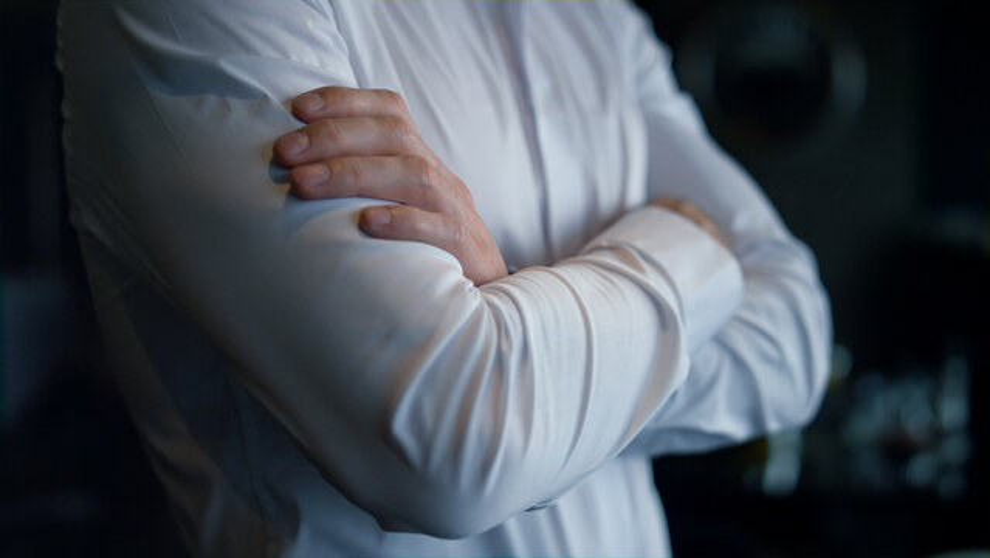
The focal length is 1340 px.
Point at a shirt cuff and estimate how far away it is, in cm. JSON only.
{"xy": [682, 265], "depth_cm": 86.1}
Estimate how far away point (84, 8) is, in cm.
79.5
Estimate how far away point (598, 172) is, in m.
0.980
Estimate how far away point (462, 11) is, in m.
0.934
